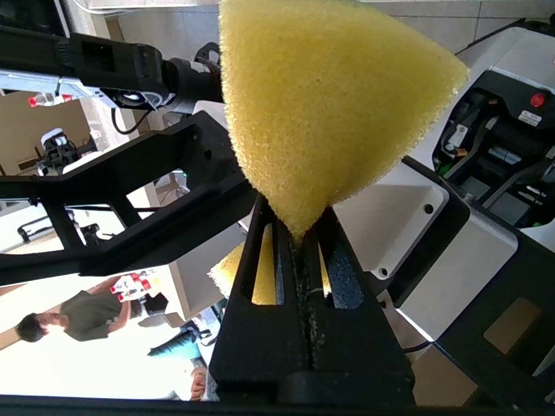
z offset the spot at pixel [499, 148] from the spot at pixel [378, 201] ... 24.6 inches
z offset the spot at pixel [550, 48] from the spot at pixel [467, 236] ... 18.5 inches
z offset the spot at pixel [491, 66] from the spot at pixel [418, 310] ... 20.7 inches
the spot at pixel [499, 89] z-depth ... 38.3 inches
